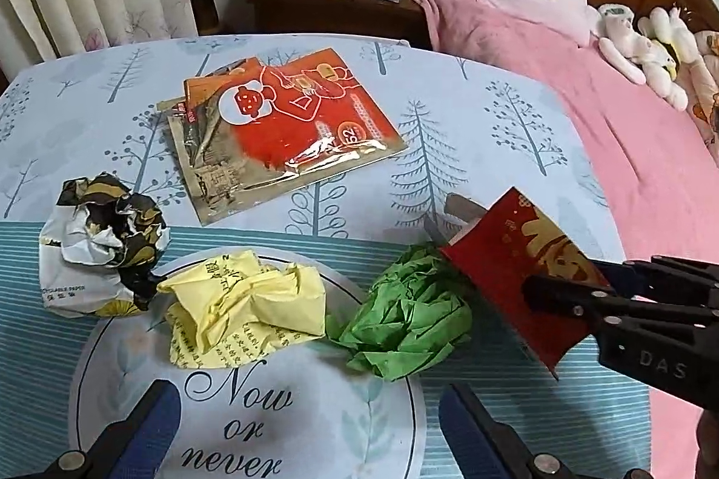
<question>Which side should I shove the crumpled yellow paper at (246,313) from, left or right, so it slides out of the frame across the closer side edge?</question>
<answer>right</answer>
<question>Would the flat orange-red foil packet at (289,132) slide through a gap that the crumpled green paper at (404,326) only barely fits through?</question>
<answer>no</answer>
<question>Which one would be too big for the other's tight-fitting case, the crumpled yellow paper at (246,313) or the flat orange-red foil packet at (289,132)?</question>
<answer>the flat orange-red foil packet</answer>
